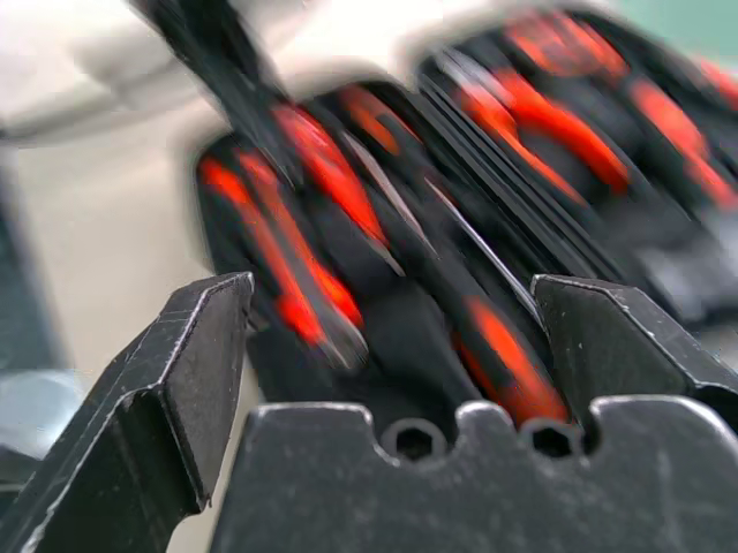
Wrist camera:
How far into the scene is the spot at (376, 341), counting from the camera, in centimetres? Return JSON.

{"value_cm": 19.5}

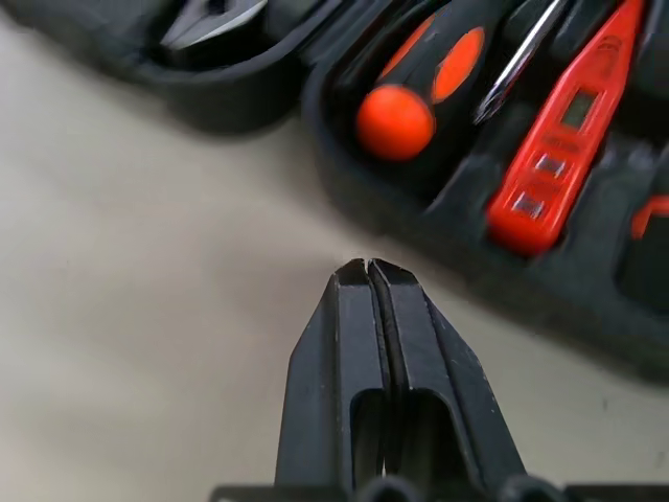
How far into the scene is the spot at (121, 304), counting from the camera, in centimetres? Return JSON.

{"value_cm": 10.9}

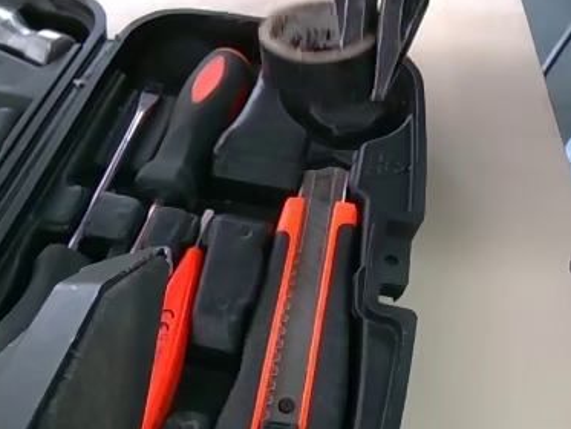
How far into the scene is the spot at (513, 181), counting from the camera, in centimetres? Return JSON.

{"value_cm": 26.4}

